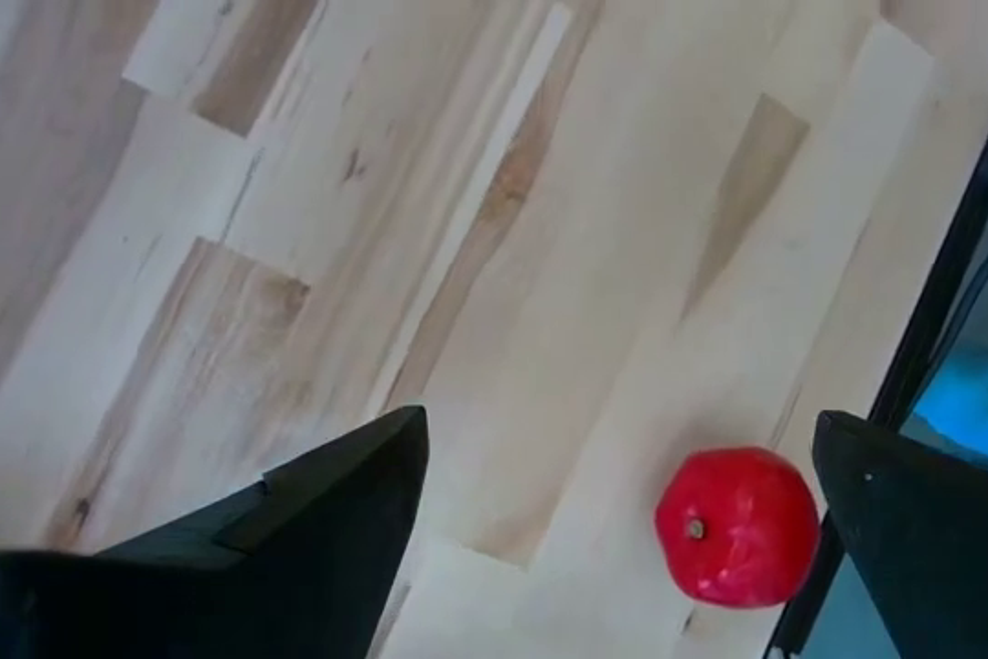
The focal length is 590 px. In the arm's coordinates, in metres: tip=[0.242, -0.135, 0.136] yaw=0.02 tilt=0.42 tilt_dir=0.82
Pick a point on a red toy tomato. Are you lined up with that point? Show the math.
Red toy tomato: pixel (736, 528)
Going straight down, the gripper lands at: (499, 361)
Offset right in the image ~ 0.081 m
Offset up in the image ~ -0.062 m
Image right, in the arm's axes = (cos(yaw), sin(yaw)) = (cos(0.02), sin(0.02)) = (1.000, 0.020)
Image up, in the arm's axes = (-sin(yaw), cos(yaw)) = (-0.020, 1.000)
Move = offset right * image right + offset up * image up = 0.081 * (1.000, 0.020) + (-0.062) * (-0.020, 1.000) = (0.082, -0.060) m
Goal = tip + move = (0.242, -0.135) + (0.082, -0.060) = (0.324, -0.195) m
Distance to move = sqrt(0.082**2 + (-0.060)**2) = 0.102 m
Lined up (within 0.02 m)? 0.102 >= 0.02, so no
